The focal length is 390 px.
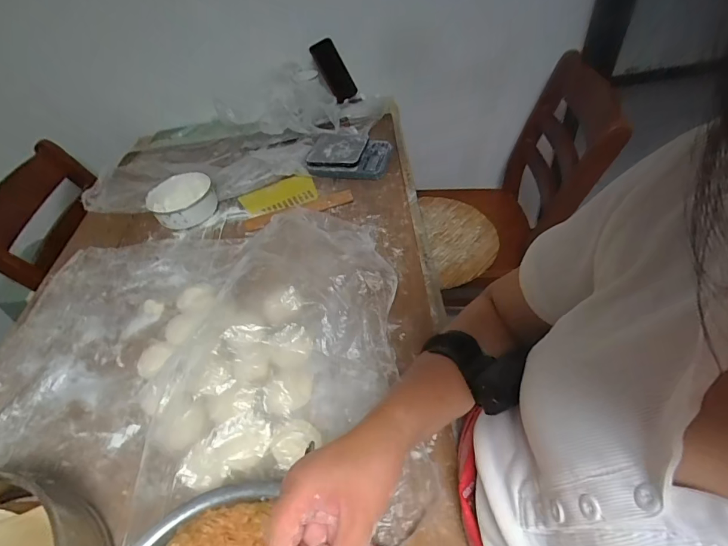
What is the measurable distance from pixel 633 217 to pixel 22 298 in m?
1.571

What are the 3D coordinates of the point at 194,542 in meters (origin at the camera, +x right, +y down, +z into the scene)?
(-0.162, 0.257, 0.371)

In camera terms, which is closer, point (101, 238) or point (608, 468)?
point (608, 468)

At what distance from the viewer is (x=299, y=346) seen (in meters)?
0.569

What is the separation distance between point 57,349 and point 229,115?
0.720 m

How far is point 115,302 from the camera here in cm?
71.3

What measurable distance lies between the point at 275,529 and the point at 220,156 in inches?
38.18

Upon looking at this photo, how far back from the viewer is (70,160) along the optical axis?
3.935 feet

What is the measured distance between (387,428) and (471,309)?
164mm

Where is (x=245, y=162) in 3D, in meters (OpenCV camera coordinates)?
(-0.283, -0.263, 0.927)

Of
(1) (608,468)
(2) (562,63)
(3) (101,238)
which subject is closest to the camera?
(1) (608,468)

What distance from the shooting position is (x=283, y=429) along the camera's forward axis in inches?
19.82

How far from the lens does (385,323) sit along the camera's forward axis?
0.599m

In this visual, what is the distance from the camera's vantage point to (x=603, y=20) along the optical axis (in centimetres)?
107.8

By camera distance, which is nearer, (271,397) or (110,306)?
(271,397)

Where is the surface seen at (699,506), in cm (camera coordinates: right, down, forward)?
(15.6, 10.9, 18.2)

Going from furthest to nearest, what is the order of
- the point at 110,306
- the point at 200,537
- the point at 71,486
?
the point at 110,306 > the point at 71,486 > the point at 200,537

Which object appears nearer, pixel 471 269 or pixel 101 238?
pixel 101 238

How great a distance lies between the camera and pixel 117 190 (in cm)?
97.4

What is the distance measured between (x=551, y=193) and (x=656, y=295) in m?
1.331

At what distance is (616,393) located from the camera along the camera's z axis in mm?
223

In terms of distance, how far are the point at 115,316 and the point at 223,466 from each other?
393 mm

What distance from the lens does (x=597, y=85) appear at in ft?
4.064
